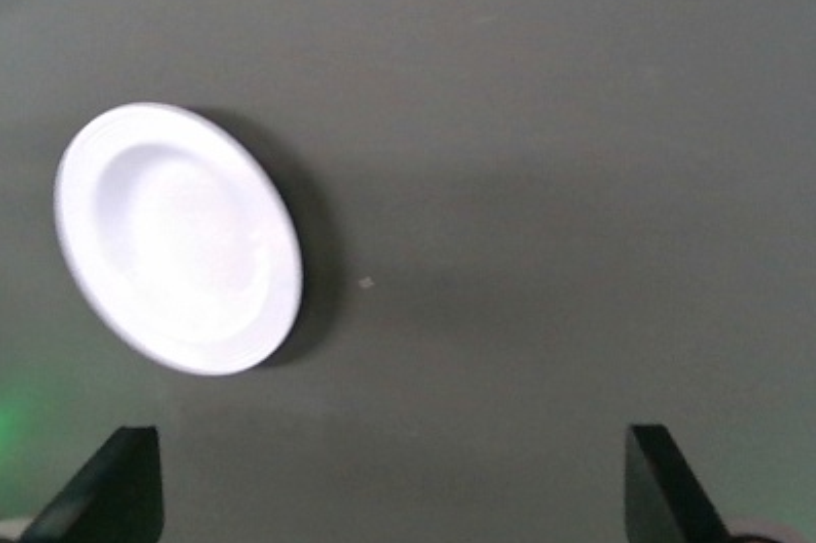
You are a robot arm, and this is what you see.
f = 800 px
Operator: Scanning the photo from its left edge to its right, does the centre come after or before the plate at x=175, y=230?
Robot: after
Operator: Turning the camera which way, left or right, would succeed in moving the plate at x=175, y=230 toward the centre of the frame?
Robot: left
